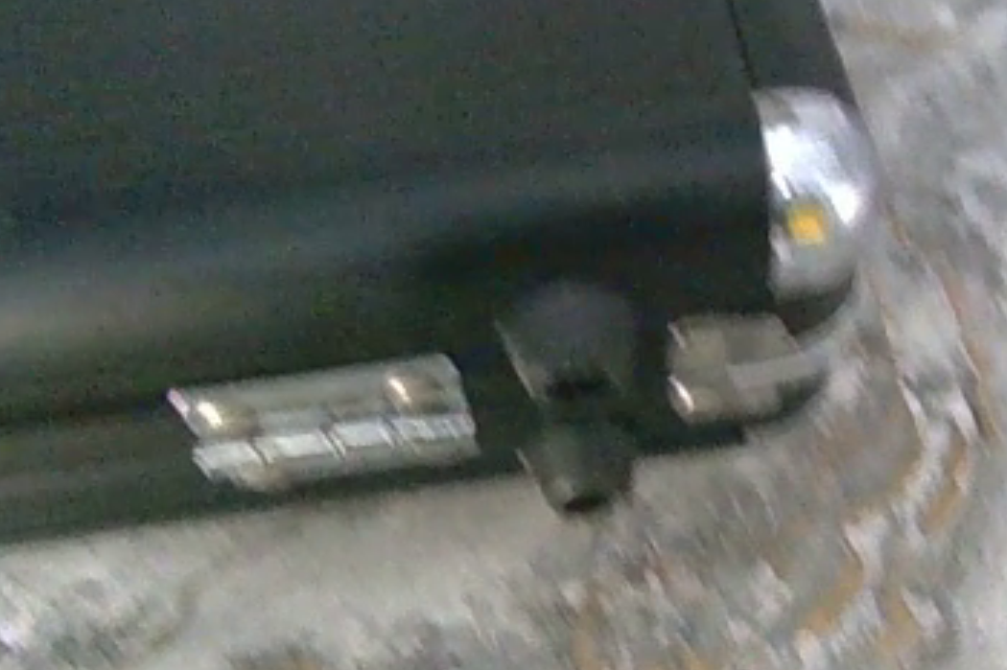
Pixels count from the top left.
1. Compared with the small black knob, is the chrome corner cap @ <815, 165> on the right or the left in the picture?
right
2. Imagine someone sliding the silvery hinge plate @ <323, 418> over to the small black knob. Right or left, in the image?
right
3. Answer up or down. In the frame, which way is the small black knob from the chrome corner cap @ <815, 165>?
down
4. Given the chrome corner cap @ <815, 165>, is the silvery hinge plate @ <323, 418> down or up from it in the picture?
down
